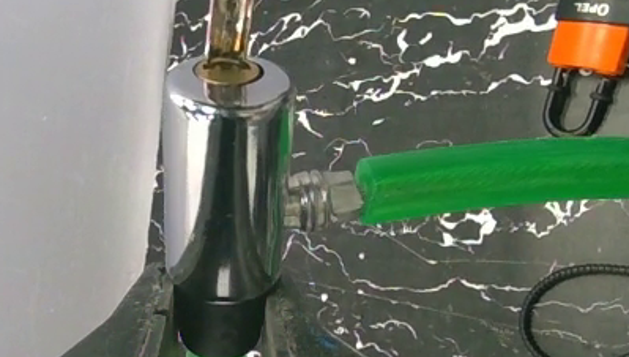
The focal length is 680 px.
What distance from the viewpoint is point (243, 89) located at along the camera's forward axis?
10.5 centimetres

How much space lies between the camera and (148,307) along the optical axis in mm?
111

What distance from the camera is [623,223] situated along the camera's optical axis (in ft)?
1.333

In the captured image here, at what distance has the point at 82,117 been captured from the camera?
27.00 inches

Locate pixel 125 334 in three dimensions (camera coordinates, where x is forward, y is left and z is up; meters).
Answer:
(0.099, 0.028, -0.023)

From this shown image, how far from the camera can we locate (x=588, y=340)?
1.343ft

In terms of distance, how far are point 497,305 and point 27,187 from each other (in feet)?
1.470

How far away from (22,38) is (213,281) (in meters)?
0.602

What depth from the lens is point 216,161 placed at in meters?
0.105

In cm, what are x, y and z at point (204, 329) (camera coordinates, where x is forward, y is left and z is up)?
(12.3, 2.0, -2.8)

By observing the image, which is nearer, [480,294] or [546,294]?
[546,294]

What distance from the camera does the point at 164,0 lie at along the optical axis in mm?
746

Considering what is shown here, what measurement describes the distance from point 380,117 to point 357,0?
0.103 meters

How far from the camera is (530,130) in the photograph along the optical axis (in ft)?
1.474

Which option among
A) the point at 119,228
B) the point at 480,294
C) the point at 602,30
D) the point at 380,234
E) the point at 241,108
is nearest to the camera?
the point at 241,108

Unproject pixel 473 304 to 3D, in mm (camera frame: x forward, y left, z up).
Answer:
(459, -102, -82)

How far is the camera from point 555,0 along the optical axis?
449 millimetres

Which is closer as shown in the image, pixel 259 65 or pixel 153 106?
pixel 259 65

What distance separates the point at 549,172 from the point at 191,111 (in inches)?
2.64

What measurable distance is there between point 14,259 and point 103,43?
24.1 cm

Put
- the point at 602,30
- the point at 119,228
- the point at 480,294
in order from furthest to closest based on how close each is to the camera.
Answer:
the point at 119,228, the point at 480,294, the point at 602,30

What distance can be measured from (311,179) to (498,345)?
35.8 centimetres

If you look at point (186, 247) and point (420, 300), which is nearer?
point (186, 247)
